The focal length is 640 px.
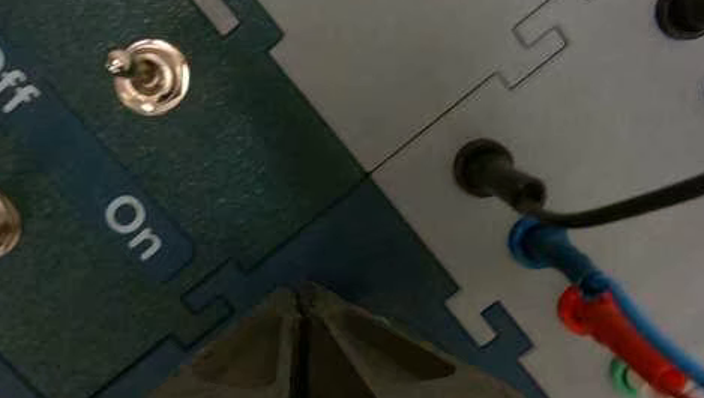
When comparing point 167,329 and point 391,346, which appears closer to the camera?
point 391,346

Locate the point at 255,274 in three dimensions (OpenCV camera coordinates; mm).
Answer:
(-24, 18, 154)

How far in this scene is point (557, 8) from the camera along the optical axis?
0.150 m

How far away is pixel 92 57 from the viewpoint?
5.39 inches

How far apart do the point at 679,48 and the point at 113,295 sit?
0.144 meters

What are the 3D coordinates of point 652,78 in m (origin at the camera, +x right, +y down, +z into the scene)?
(0.068, -0.028, 0.157)

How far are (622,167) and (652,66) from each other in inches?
0.94

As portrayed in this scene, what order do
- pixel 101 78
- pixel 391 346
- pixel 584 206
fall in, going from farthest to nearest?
pixel 584 206 > pixel 101 78 > pixel 391 346

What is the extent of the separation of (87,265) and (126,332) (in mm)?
20

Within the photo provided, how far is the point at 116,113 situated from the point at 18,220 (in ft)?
0.116

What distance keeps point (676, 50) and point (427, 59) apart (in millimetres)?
57

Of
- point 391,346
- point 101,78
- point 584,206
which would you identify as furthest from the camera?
point 584,206

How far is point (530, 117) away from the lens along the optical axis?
0.155 m

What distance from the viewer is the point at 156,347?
6.12 inches

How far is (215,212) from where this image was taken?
149mm

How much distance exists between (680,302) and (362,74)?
0.099 meters

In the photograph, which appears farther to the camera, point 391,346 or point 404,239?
point 404,239

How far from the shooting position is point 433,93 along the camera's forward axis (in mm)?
151

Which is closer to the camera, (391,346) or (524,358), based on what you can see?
(391,346)

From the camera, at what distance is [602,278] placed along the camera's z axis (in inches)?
5.30

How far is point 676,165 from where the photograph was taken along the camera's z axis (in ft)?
0.536

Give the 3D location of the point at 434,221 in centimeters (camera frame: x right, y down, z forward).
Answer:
(1.9, 0.5, 15.8)

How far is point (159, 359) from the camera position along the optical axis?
156mm
